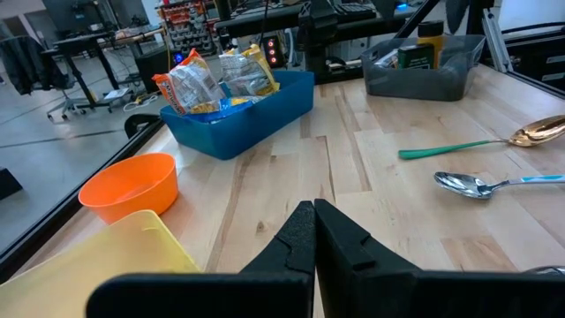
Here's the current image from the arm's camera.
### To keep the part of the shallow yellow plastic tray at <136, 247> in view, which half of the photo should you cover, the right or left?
Right

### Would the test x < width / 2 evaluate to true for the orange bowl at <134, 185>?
Yes

